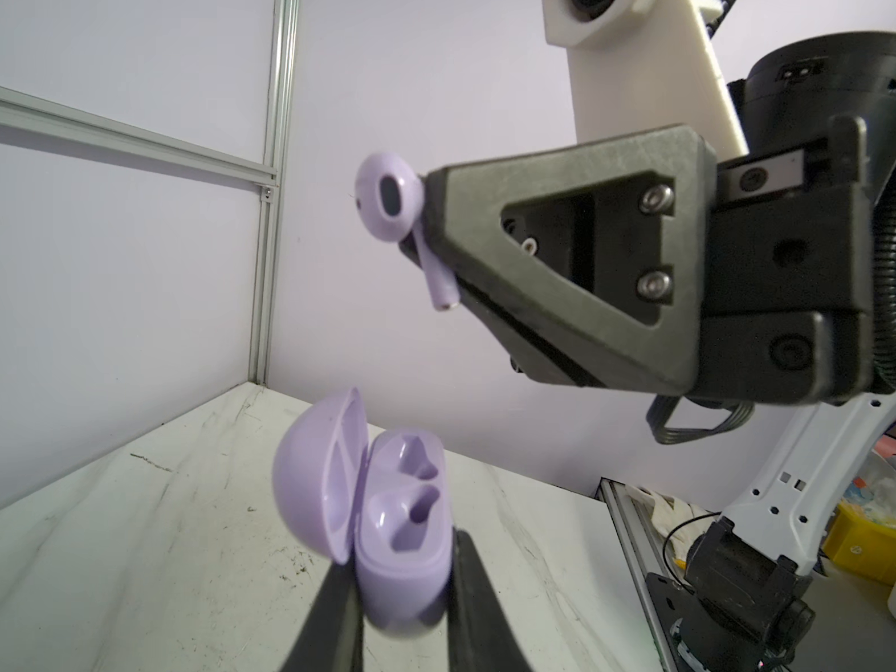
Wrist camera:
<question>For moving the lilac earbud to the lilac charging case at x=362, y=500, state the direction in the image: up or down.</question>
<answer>down</answer>
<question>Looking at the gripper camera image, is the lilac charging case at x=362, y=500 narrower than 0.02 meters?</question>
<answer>no</answer>
